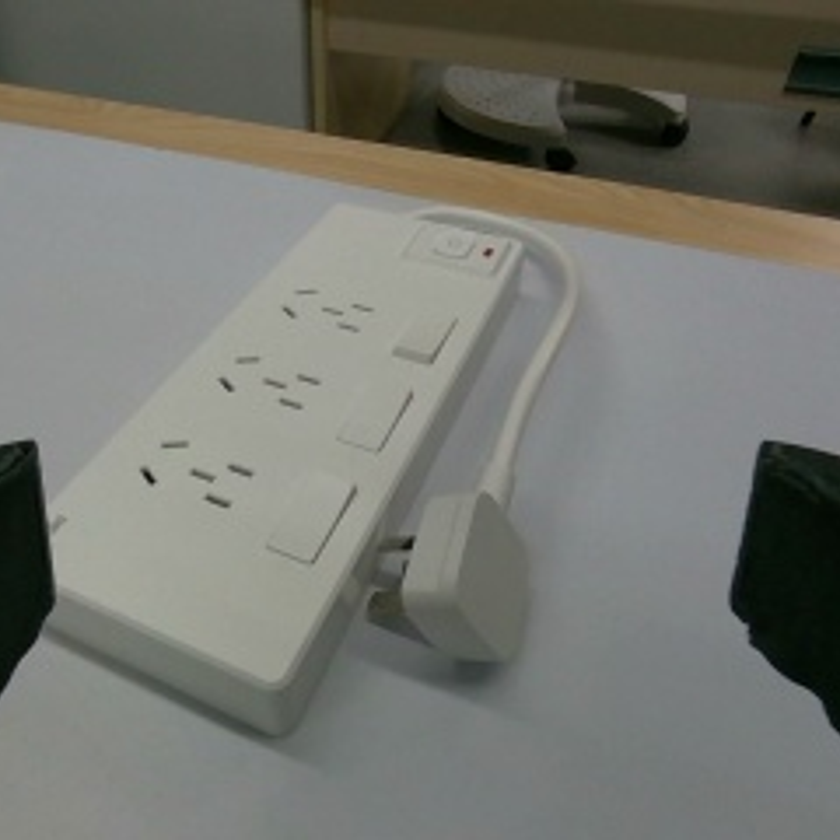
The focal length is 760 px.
Q: Determine whether the power switch near (320, 495) is narrower than 2 in. Yes or no?
A: Yes.
Q: Depth to the white plug near (460, 603), please. Roughly is fine.
A: 7 in.
